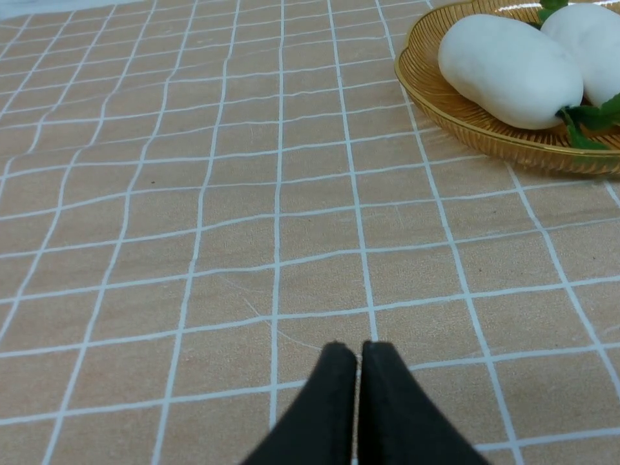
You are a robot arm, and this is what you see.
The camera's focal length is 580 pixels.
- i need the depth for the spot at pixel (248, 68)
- 0.513 m
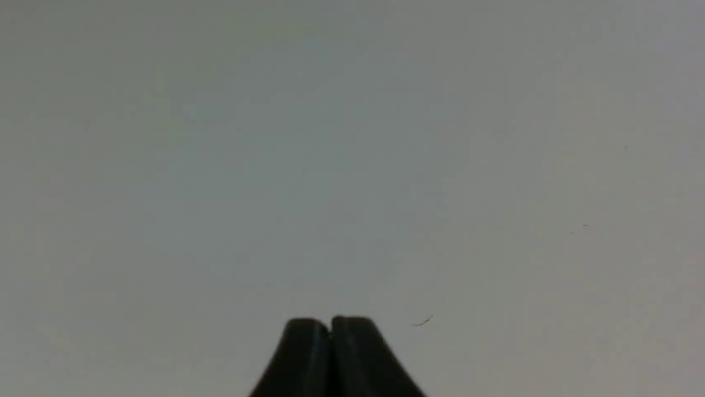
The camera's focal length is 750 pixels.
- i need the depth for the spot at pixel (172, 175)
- 0.341 m
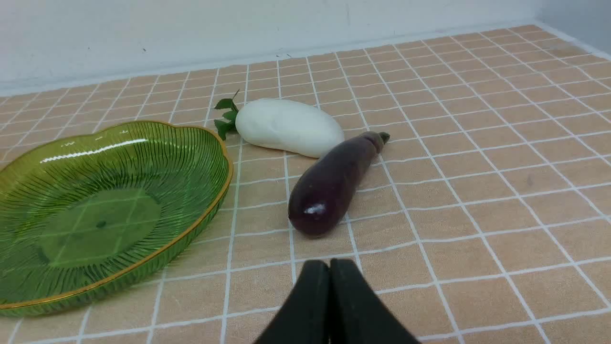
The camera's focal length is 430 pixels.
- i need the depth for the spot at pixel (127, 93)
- 0.572 m
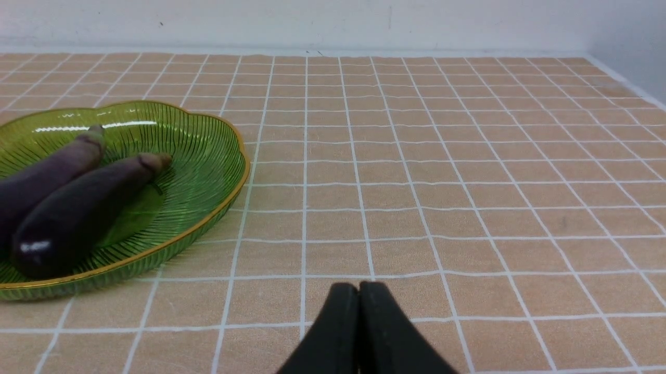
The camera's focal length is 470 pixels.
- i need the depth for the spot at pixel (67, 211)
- 0.271 m
